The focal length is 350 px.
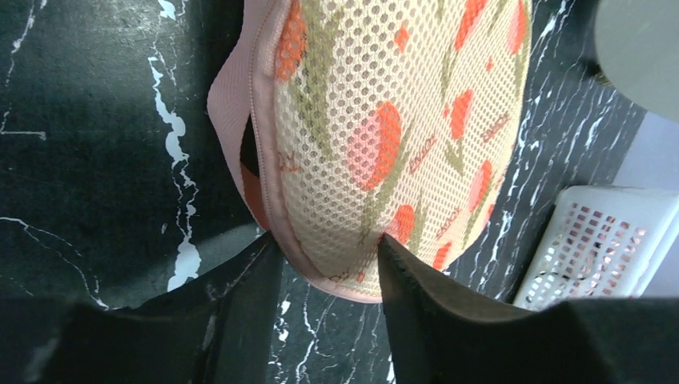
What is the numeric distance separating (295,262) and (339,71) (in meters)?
0.067

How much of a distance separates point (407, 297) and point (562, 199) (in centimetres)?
43.0

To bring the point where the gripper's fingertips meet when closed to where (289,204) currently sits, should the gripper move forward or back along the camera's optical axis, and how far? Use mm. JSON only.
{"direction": "back", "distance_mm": 38}

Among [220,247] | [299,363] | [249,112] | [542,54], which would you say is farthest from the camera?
[542,54]

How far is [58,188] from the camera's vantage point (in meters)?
0.107

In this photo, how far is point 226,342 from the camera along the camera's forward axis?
0.070 meters

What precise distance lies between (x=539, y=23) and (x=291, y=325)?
26.7 cm

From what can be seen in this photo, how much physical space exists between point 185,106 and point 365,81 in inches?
2.53

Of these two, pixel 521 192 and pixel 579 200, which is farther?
pixel 579 200

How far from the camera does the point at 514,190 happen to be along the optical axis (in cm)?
33.5

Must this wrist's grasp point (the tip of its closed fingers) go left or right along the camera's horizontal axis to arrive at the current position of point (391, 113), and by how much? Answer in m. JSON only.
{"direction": "right", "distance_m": 0.021}

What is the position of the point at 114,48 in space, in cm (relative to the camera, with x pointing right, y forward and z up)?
(-6.5, 10.2, 4.4)

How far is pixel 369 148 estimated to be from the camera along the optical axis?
11.2 centimetres

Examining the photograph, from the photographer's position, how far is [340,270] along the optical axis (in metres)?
0.134

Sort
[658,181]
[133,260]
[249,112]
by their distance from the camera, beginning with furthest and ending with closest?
[658,181] → [133,260] → [249,112]

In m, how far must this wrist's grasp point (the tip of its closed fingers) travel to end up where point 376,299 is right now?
0.038

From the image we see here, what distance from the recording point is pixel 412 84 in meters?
0.113

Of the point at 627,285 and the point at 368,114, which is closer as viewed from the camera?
the point at 368,114

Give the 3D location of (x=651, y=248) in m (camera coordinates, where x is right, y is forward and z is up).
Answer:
(0.309, 0.332, -0.052)

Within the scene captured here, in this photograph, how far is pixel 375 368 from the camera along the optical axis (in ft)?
0.971

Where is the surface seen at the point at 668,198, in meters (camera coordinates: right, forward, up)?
(0.324, 0.331, -0.003)

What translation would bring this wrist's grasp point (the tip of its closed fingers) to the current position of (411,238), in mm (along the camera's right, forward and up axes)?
(36, 2, 0)

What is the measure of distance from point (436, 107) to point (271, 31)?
0.231 feet

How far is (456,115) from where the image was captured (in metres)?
0.149

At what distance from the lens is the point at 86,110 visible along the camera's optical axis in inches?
4.09

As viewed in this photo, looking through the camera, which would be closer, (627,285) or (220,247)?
(220,247)

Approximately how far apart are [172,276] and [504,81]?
0.577 feet
